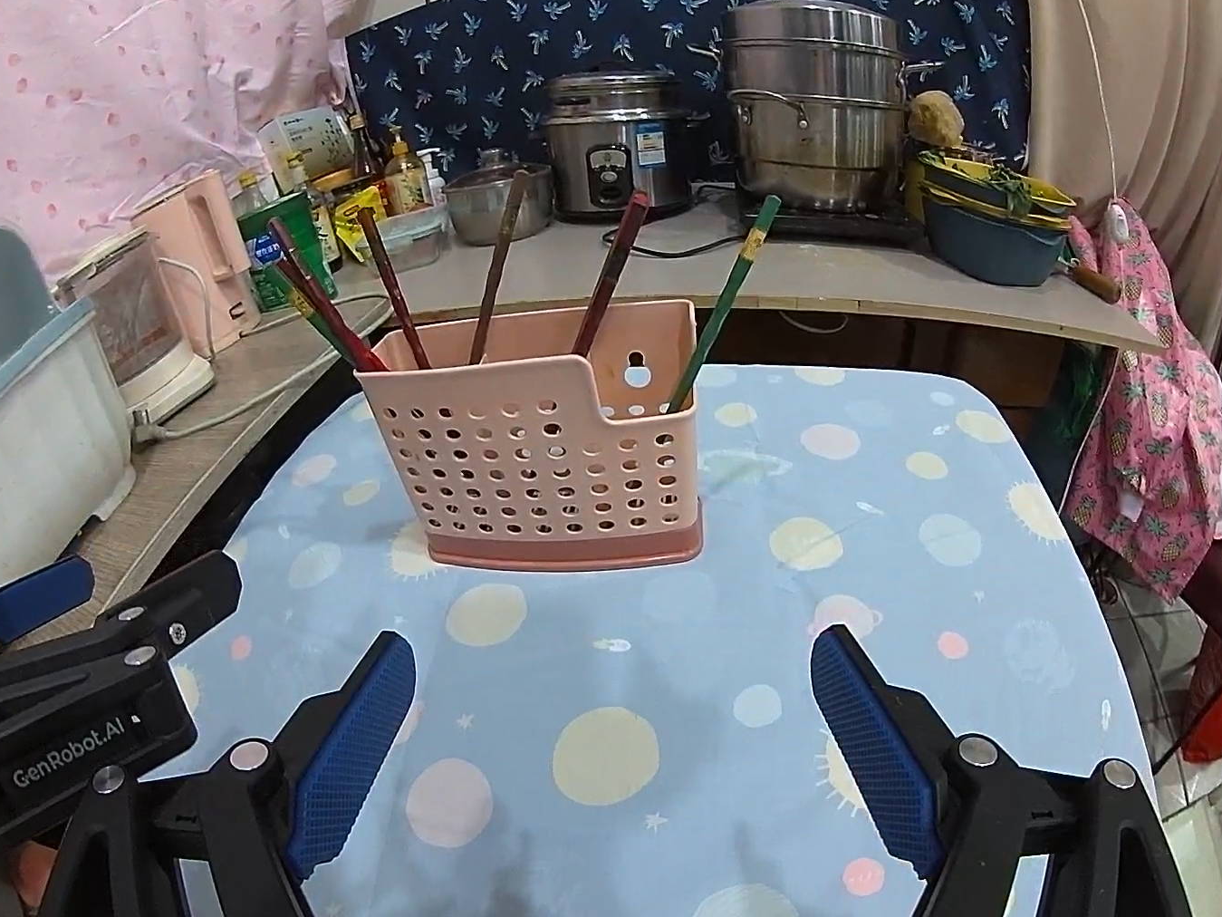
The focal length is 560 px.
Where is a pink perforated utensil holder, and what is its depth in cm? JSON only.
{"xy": [538, 458], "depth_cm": 30.5}
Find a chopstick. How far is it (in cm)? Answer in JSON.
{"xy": [770, 205], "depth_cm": 26.2}
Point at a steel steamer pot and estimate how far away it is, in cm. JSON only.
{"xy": [815, 74], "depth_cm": 56.2}
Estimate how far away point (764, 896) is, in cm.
19.2
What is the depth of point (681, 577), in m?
0.34
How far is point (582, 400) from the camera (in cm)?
27.8
